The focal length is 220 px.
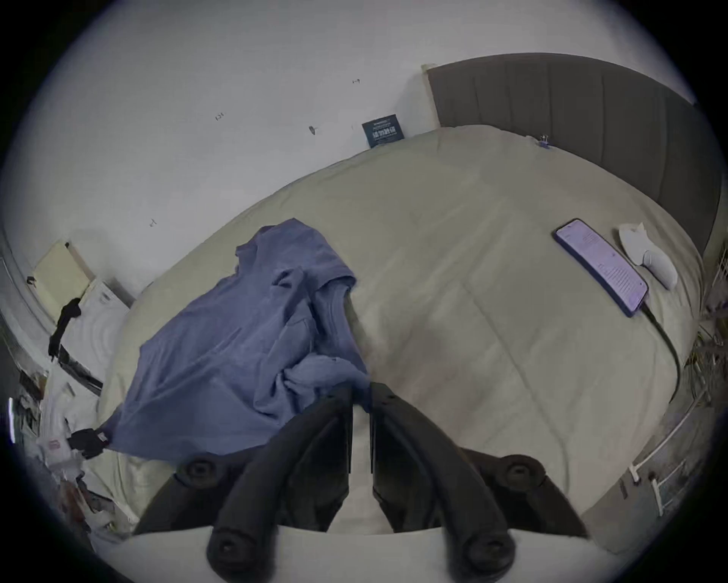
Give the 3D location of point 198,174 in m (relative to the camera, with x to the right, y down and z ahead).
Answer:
(-0.776, -0.553, 0.712)

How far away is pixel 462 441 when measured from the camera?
0.436ft

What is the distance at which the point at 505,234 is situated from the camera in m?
0.248

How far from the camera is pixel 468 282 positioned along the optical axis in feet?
0.741

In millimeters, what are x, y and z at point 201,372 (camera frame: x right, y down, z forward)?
(-246, 121, 251)

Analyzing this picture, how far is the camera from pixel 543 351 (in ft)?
0.492

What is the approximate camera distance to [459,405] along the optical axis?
0.153 m

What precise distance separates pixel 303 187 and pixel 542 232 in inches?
28.33

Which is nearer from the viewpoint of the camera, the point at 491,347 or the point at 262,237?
the point at 491,347

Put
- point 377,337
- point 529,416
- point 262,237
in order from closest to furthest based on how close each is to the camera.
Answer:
point 529,416
point 377,337
point 262,237

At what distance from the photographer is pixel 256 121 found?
0.663 meters

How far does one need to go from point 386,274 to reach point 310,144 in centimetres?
88.0

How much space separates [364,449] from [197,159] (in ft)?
3.892

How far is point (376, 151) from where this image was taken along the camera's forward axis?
73.7 cm

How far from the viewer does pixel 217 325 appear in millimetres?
321

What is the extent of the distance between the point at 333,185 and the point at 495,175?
0.434 metres

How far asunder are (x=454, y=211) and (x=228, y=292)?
0.423 meters

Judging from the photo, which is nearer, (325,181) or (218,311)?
(218,311)

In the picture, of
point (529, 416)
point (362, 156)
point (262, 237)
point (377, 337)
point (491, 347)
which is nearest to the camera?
point (529, 416)

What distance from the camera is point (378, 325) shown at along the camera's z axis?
23.0 cm

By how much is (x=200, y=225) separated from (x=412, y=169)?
1041 mm

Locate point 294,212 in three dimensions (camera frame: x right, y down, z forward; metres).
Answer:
(-0.188, -0.213, 0.534)

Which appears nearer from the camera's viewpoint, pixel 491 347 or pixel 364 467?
pixel 364 467
